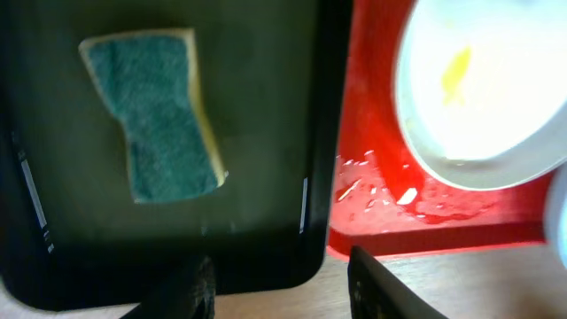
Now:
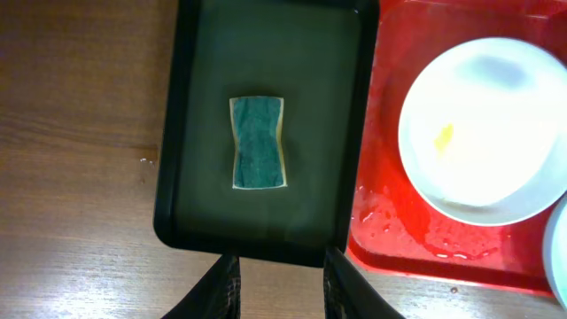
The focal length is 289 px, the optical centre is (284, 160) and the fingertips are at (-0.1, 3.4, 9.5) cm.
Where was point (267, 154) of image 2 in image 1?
[181, 142]
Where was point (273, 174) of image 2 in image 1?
[198, 173]
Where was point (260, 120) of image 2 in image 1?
[153, 84]
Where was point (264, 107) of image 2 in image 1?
[153, 58]
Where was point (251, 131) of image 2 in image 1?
[139, 109]
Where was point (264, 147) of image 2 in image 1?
[172, 132]
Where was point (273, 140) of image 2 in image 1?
[186, 114]
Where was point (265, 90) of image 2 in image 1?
[151, 16]
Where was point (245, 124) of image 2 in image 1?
[126, 96]
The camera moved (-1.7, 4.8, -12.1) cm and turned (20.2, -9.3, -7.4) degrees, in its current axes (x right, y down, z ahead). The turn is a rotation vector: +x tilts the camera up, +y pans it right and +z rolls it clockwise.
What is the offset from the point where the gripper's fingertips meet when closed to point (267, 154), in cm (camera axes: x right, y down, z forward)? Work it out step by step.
Same point in image 1: (181, 142)
Lens distortion: small
Corrected for the turn = (181, 142) rotated by (-20.2, 9.3, 7.4) degrees = (226, 234)
Shift in y = 234 - 154 = 80 px
Pixels from centre = 234 - 160 = 74 px
Depth = (focal length · move down - pixels from centre · move ahead) / shift = (289 · 4.8 - 74 · (-12.1)) / 80 = (1387.2 - (-895.4)) / 80 = 2282.6 / 80 = 28.5 cm
Right of the camera = (x - centre x) · depth / focal length = (267 - 284) · 28.5 / 289 = -1.7 cm
Down from the camera = (y - centre y) · depth / focal length = (154 - 160) · 28.5 / 289 = -0.6 cm
From the fingertips = (right, down, depth) - fingertips = (-1.7, -0.6, 28.5) - (-0.1, 3.4, 9.5) = (-1.6, -4.0, 19.0) cm
Between the fingers? no
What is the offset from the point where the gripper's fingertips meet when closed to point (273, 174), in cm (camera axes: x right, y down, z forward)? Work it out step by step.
Same point in image 1: (198, 173)
Lens distortion: small
Corrected for the turn = (198, 173) rotated by (-20.2, 9.3, 7.4) degrees = (235, 270)
Shift in y = 270 - 174 = 96 px
Pixels from centre = 270 - 160 = 110 px
Depth = (focal length · move down - pixels from centre · move ahead) / shift = (289 · 4.8 - 110 · (-12.1)) / 96 = (1387.2 - (-1331)) / 96 = 2718.2 / 96 = 28.3 cm
Right of the camera = (x - centre x) · depth / focal length = (273 - 284) · 28.3 / 289 = -1.1 cm
Down from the camera = (y - centre y) · depth / focal length = (174 - 160) · 28.3 / 289 = 1.4 cm
From the fingertips = (right, down, depth) - fingertips = (-1.1, 1.4, 28.3) - (-0.1, 3.4, 9.5) = (-1.0, -2.0, 18.8) cm
Between the fingers? no
